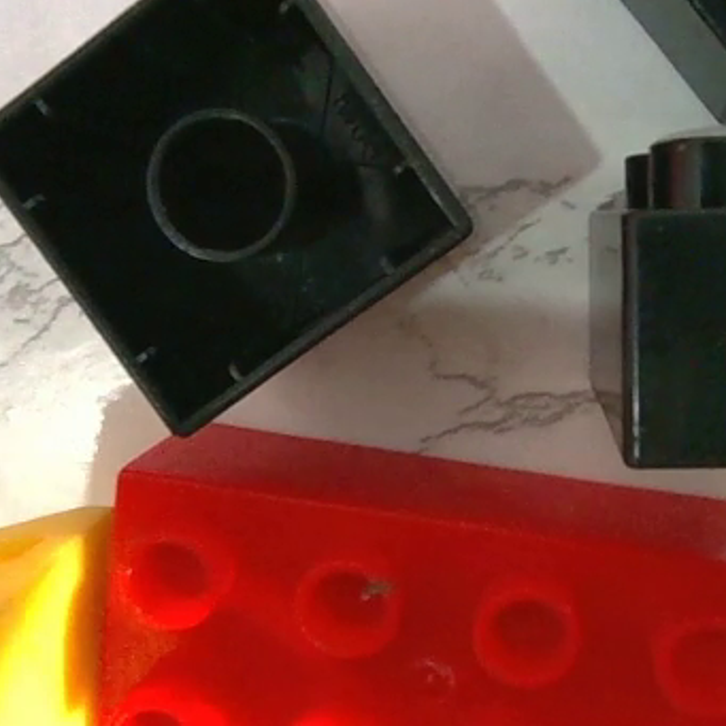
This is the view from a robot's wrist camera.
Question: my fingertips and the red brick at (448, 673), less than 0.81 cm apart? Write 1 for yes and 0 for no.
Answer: 0

